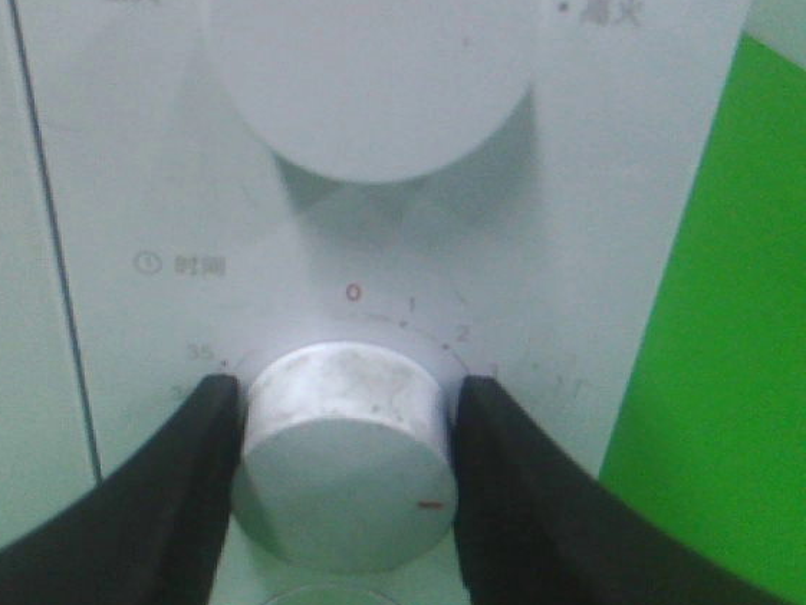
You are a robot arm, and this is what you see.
Question: The round button near column 372, row 45 sideways from the fingers: how far?
Answer: 2 millimeters right.

Question: For the gripper to line up with the round button near column 372, row 45, what vertical move in the tool frame is needed?
Answer: 64 millimeters up.

